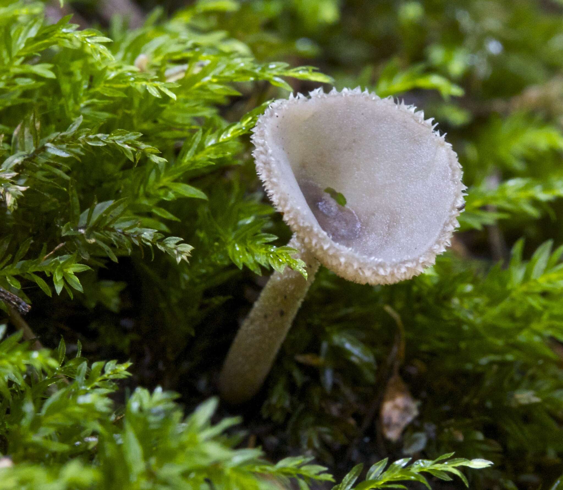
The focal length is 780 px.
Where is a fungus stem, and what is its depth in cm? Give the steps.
Pixel: (265, 330)
Endpoints: (227, 401), (307, 250)
Size in pixels = √((307 - 227)² + (401 - 250)²) = 171 px
Real size ≈ 2.0 cm
Distance = focal length · real size / size in pixels = 780 · 2.0 / 171 = 9.1 cm
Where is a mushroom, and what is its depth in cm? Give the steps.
Pixel: (345, 207)
Endpoints: (228, 401), (403, 104)
Size in pixels = √((403 - 228)² + (401 - 104)²) = 345 px
Real size ≈ 3.8 cm
Distance = focal length · real size / size in pixels = 780 · 3.8 / 345 = 8.6 cm
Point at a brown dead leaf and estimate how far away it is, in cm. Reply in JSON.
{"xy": [397, 408], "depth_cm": 10.1}
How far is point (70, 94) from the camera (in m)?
0.091
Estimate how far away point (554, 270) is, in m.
0.105
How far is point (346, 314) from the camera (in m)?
0.104
